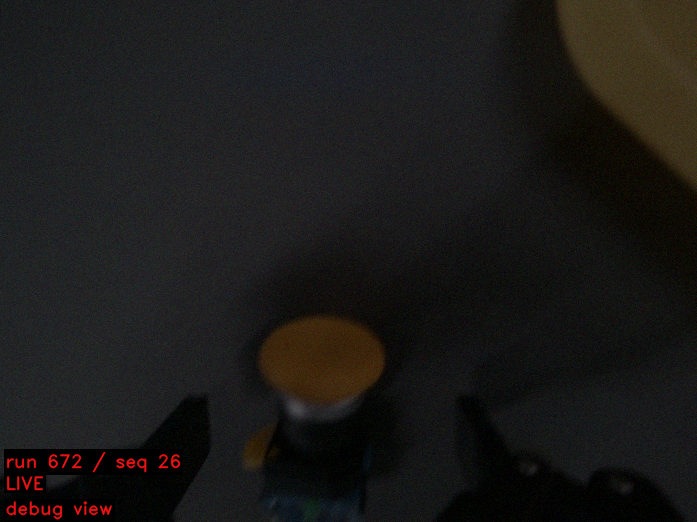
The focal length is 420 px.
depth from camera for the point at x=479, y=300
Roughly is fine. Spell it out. fourteen centimetres
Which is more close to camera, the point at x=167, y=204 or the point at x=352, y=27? the point at x=352, y=27
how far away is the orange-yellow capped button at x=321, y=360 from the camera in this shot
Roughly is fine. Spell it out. thirteen centimetres
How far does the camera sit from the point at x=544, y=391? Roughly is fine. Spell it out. fifteen centimetres
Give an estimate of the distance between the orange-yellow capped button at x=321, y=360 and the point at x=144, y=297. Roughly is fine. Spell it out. seven centimetres
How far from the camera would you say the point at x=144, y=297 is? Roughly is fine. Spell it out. fifteen centimetres
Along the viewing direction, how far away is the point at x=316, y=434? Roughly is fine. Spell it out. thirteen centimetres
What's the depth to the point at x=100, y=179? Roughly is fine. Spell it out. fourteen centimetres
